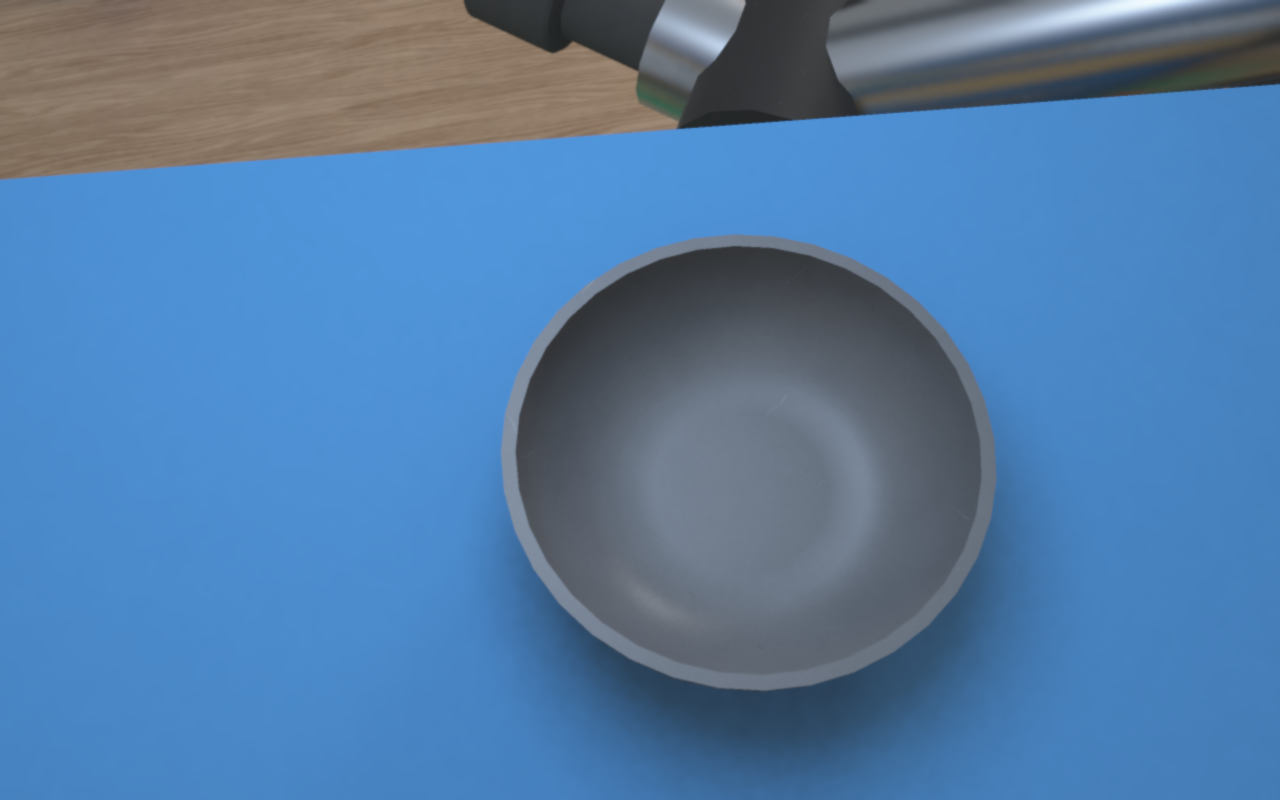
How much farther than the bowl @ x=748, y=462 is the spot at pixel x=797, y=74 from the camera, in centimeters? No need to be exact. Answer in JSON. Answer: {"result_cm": 35}
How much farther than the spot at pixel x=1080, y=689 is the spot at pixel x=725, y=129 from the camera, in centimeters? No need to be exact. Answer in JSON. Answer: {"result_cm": 6}
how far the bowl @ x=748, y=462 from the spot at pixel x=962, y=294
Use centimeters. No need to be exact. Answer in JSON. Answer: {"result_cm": 7}
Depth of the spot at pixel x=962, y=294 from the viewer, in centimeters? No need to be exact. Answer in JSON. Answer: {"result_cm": 34}
